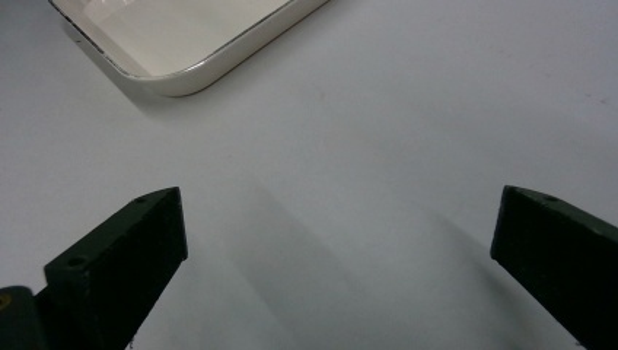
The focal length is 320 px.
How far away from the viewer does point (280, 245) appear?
4.52 inches

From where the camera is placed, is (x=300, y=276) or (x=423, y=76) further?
(x=423, y=76)

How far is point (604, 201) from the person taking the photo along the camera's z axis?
4.31 inches

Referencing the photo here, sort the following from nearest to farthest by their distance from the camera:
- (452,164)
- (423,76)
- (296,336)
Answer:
(296,336) → (452,164) → (423,76)

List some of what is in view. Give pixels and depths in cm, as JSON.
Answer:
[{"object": "table", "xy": [408, 118], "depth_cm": 13.7}]

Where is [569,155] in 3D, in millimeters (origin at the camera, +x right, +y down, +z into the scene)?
(99, -7, 120)

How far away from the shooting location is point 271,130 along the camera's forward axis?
14.2 centimetres

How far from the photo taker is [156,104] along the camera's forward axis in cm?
16.0

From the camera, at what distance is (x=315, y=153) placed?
5.25 inches

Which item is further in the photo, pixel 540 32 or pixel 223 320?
pixel 540 32

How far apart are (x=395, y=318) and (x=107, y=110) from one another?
0.542 feet

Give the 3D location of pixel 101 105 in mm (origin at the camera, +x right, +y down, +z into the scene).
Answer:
(-108, -36, 164)

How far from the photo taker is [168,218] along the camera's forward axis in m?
0.081

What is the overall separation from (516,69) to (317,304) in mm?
136

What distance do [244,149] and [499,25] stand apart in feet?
0.468

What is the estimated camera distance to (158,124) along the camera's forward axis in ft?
0.501

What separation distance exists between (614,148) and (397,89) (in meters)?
0.085

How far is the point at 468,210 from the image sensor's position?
0.372 ft
